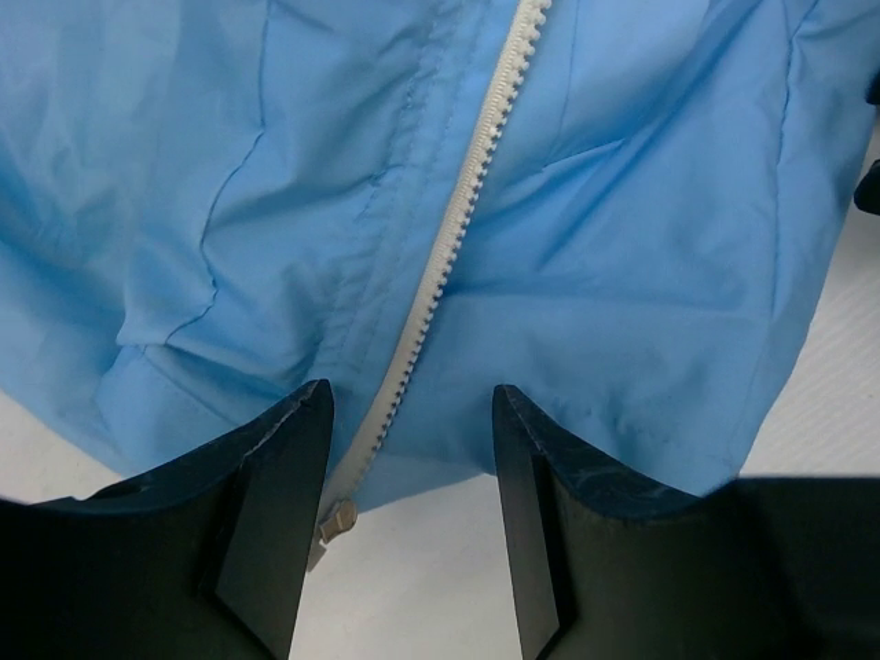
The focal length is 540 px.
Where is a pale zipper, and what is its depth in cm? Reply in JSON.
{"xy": [461, 206], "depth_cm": 13.9}
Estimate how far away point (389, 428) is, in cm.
15.8
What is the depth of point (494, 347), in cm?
15.4
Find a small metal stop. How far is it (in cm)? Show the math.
Pixel: (337, 520)
Edge pixels: (320, 532), (355, 508)
Apparent size = √((355 - 320)² + (532 - 508)²) = 42 px
Physical size ≈ 1.2 cm
Depth = focal length · physical size / apparent size = 540 · 1.2 / 42 = 15.4 cm
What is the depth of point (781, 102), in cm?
14.3
